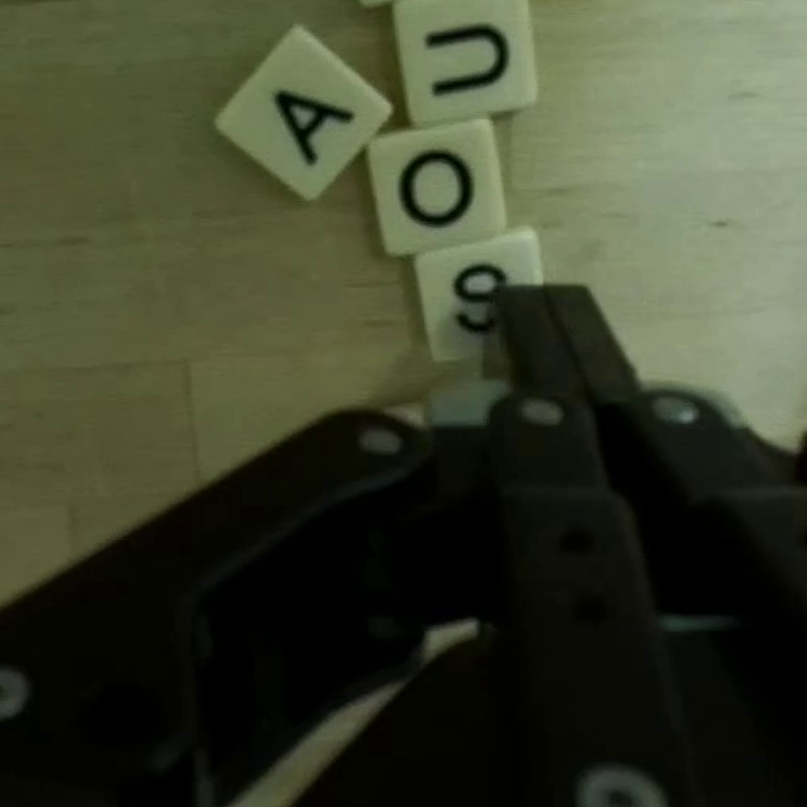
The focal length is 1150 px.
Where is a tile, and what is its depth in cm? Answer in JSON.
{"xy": [306, 110], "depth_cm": 16.4}
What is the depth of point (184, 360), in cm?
17.9
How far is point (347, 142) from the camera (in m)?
0.165
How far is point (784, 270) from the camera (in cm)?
18.2
